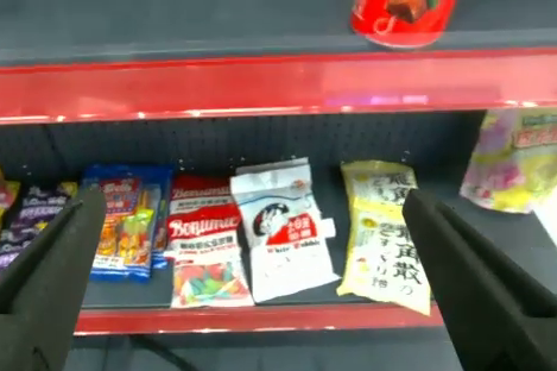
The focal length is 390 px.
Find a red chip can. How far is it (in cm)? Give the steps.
Pixel: (403, 24)
Edge pixels: (352, 24), (445, 24)
Size in the image = 445 - 352 = 93 px
Actual size ~ 6.1 cm
Depth = focal length * actual size / size in the image = 390 * 6.1 / 93 = 25.6 cm
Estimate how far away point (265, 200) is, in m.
0.66
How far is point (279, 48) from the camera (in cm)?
27.3
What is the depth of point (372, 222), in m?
0.66
